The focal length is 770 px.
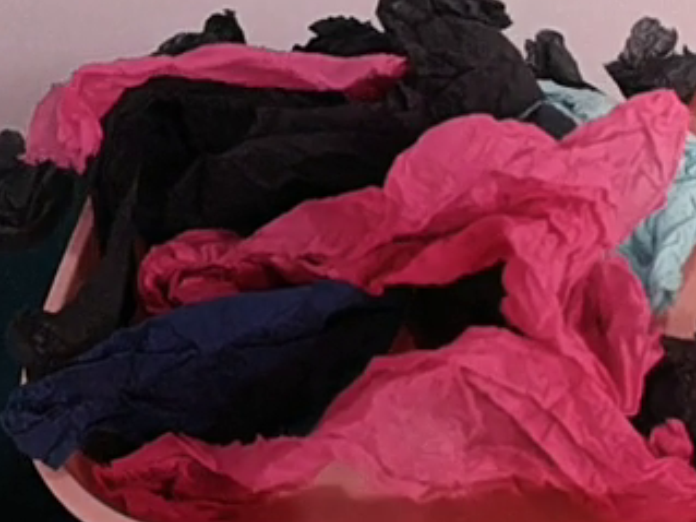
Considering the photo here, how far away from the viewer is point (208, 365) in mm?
113

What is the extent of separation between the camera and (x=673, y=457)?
0.319 ft

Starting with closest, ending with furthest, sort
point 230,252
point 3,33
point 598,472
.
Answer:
point 598,472, point 230,252, point 3,33

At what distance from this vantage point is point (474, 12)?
153 millimetres

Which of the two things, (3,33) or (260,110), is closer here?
(260,110)

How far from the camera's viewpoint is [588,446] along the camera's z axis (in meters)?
0.10

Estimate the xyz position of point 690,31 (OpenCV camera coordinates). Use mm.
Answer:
(279, -200, 585)

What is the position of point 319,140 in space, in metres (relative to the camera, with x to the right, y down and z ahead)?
(-0.005, -0.020, 0.128)

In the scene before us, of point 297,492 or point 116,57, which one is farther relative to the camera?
point 116,57

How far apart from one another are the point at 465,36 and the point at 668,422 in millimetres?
82

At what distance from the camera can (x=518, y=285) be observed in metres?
0.11

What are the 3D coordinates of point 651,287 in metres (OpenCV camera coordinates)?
(0.059, 0.004, 0.142)

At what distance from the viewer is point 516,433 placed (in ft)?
0.33

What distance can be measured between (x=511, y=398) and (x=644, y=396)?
0.082 feet

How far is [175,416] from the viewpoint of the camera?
4.52 inches

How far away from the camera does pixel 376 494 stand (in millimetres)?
105

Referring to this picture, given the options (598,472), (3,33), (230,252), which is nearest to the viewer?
(598,472)

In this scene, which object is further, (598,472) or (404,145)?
(404,145)

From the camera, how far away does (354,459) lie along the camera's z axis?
10.2 centimetres

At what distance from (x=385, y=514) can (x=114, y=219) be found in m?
0.07

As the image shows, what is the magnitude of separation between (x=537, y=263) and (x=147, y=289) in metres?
0.07

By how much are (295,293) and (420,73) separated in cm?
4.9
